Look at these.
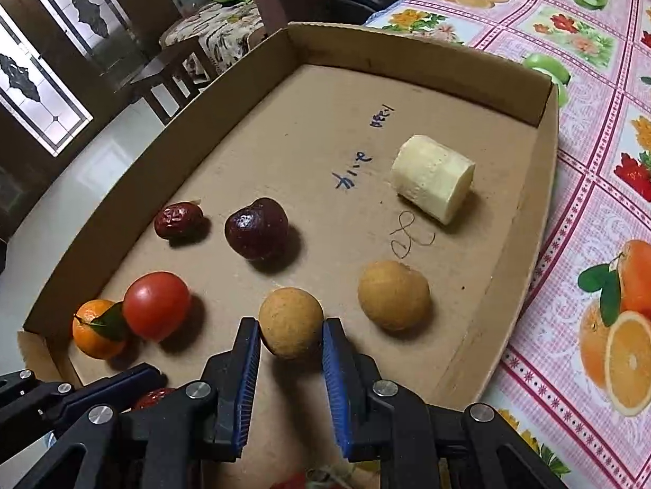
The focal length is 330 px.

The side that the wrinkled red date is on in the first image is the left.
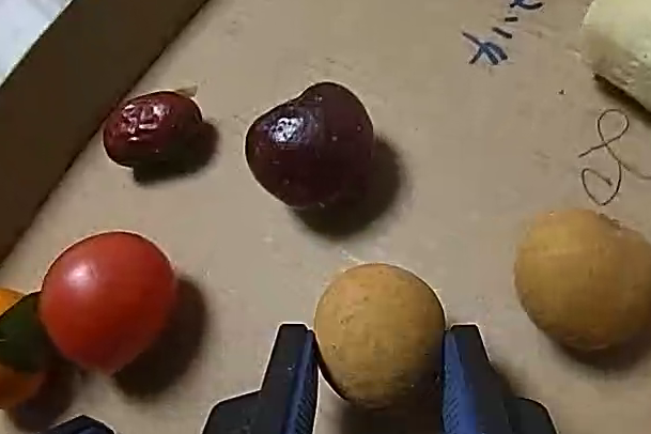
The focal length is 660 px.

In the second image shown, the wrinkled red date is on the left.
